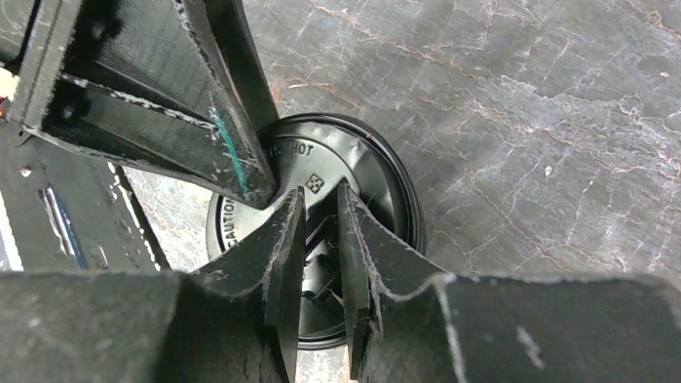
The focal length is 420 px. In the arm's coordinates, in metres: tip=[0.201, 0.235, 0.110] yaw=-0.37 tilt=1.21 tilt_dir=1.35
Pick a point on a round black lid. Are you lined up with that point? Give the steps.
Round black lid: pixel (368, 160)
Where the gripper would land if lowered straight down: (328, 200)
Gap right in the picture ≈ 0.015 m
Gap up in the picture ≈ 0.014 m
Picture right, in the arm's axes = (cos(yaw), sin(yaw)) = (cos(-0.37), sin(-0.37)) = (0.932, -0.362)
Picture up, in the arm's axes = (-sin(yaw), cos(yaw)) = (0.362, 0.932)
Move = gap right × picture right + gap up × picture up = 0.015 × (0.932, -0.362) + 0.014 × (0.362, 0.932) = (0.019, 0.008) m
Goal = tip + move = (0.201, 0.235) + (0.019, 0.008) = (0.220, 0.243) m
Distance to move = √(0.019² + 0.008²) = 0.021 m
Lined up (within 0.02 m)? 0.021 ≥ 0.02, so no
